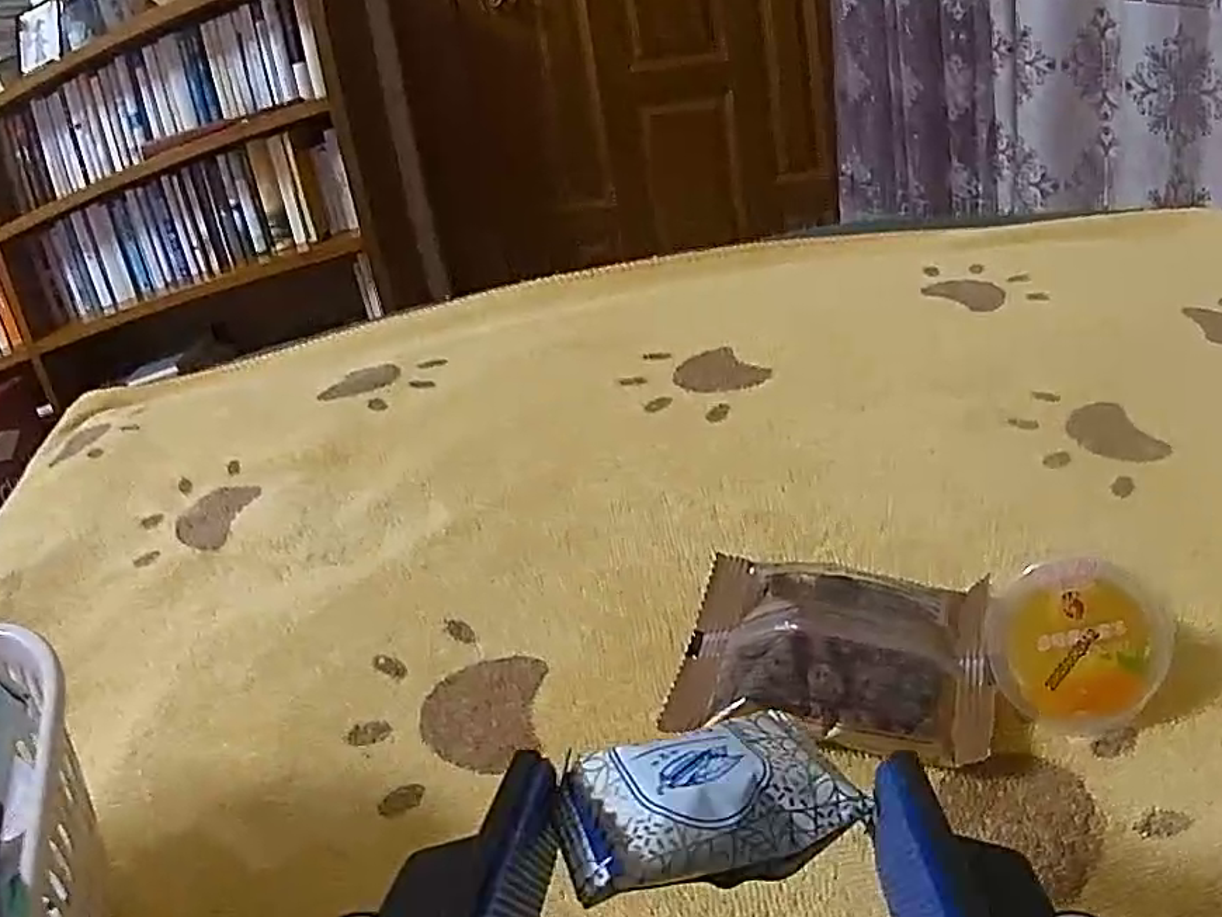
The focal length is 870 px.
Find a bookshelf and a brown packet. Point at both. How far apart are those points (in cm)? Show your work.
Bookshelf: at (207, 153), depth ≈ 124.6 cm
Brown packet: at (877, 660), depth ≈ 20.9 cm
Difference in the image plane ≈ 121.1 cm
Depth difference = 124.6 − 20.9 = 103.7 cm
Straight-line distance = √(difference in the image plane² + depth difference²) = √(121.1² + 103.7²) = 159.4 cm
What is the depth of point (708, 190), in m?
1.574
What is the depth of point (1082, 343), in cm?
36.5
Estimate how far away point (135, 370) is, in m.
1.482
